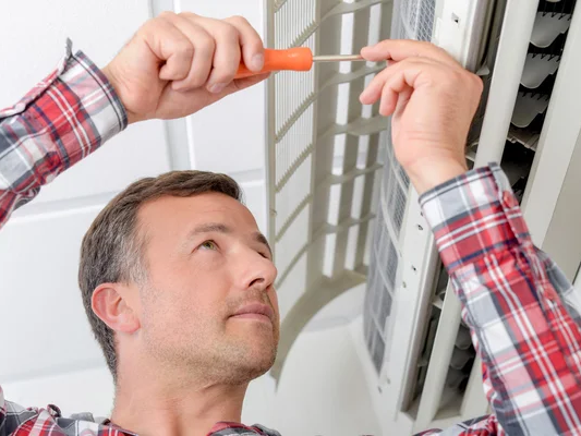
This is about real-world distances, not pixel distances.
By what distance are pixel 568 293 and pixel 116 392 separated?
0.71m

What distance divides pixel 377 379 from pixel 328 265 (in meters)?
0.23

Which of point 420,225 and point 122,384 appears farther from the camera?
point 122,384

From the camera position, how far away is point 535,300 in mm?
738

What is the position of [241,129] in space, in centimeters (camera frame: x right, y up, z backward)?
(-10, 18, -150)

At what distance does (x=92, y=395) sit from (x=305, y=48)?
132 cm

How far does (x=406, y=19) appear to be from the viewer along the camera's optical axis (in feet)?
2.98

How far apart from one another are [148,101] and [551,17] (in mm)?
469

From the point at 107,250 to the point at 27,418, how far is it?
27cm

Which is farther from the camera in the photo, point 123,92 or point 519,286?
point 123,92

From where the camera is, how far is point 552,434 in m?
0.73

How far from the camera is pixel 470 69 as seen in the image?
0.77 meters

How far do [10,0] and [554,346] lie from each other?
103 cm

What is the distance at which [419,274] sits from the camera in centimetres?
97

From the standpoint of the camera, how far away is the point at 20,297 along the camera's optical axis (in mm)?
1704

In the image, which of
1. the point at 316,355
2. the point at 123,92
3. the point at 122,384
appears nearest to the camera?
the point at 123,92

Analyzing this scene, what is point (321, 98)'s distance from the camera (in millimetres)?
1077

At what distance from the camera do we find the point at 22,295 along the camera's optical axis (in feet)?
5.59

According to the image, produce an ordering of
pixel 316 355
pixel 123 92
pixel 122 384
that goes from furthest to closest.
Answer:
pixel 316 355
pixel 122 384
pixel 123 92

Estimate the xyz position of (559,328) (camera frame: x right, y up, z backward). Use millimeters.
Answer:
(269, -111, -738)

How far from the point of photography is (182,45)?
84 centimetres

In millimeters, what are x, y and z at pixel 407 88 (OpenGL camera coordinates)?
(128, 142, -810)

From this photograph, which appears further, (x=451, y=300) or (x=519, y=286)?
(x=451, y=300)
